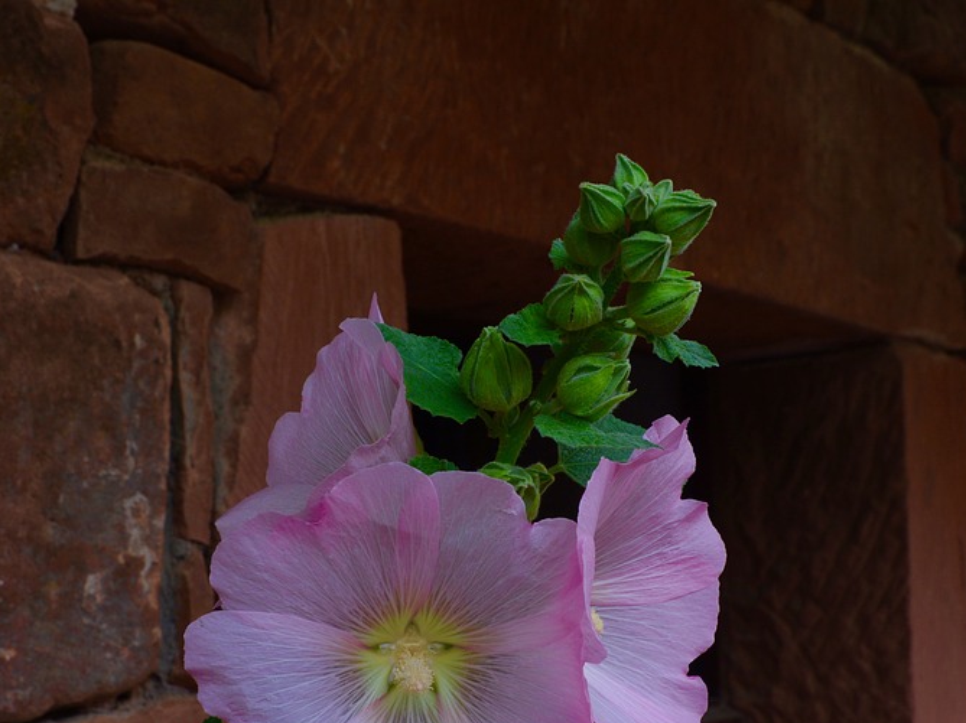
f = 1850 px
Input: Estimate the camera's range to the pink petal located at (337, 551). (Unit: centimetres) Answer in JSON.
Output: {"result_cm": 49.1}
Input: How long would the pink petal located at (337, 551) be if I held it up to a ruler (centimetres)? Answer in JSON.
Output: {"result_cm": 8.1}
